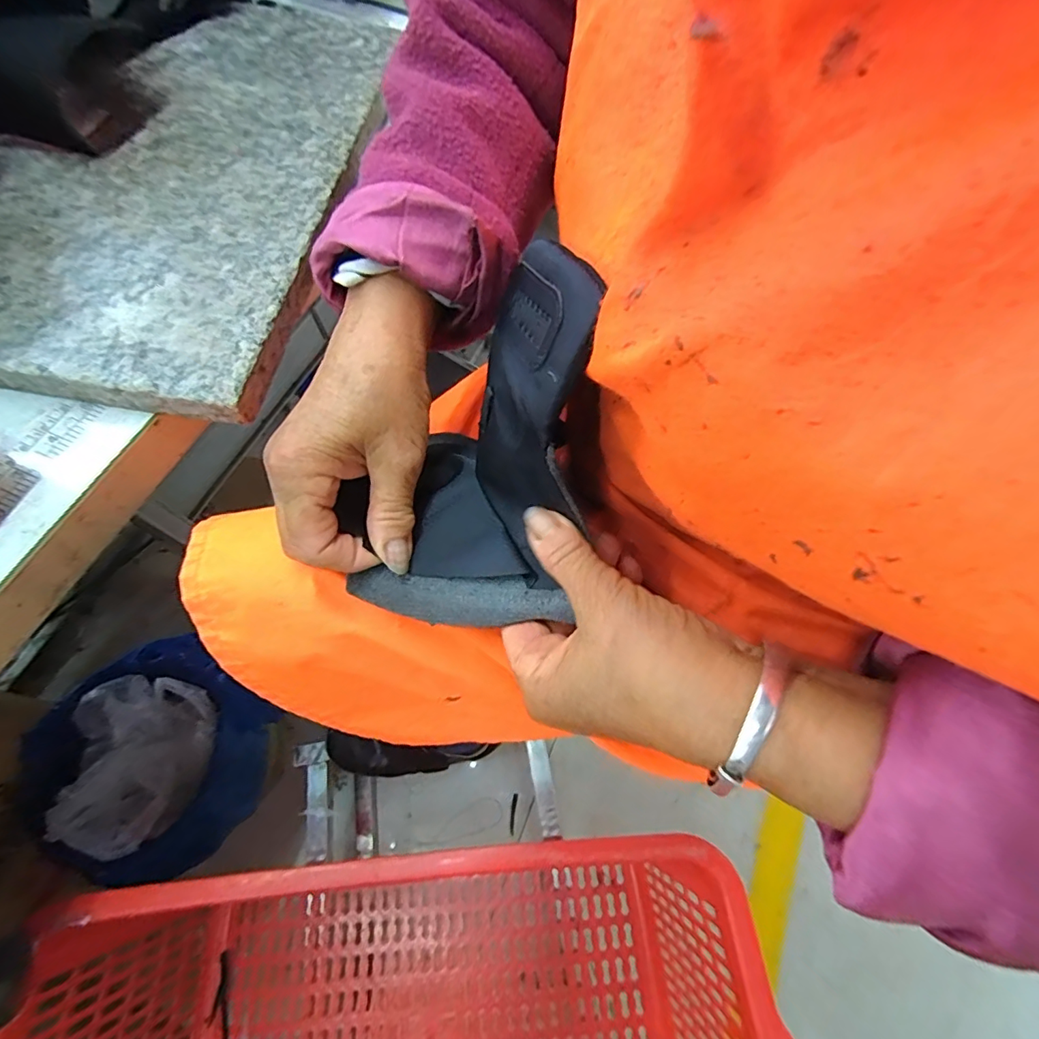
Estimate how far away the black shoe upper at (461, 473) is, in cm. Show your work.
Opposite edges: (595, 271), (407, 617)
Real span: about 17.4 cm
Apparent span = sqrt((595 - 407)^2 + (617 - 271)^2) = 394 px
Focal length: about 490 px
Depth = focal length * real span / apparent span = 490 * 17.4 / 394 = 21.6 cm
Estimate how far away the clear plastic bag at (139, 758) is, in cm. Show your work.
Opposite edges: (158, 677), (105, 863)
Real span: about 24.5 cm
Apparent span = sqrt((158 - 105)^2 + (863 - 677)^2) = 193 px
Depth = focal length * real span / apparent span = 490 * 24.5 / 193 = 62.2 cm
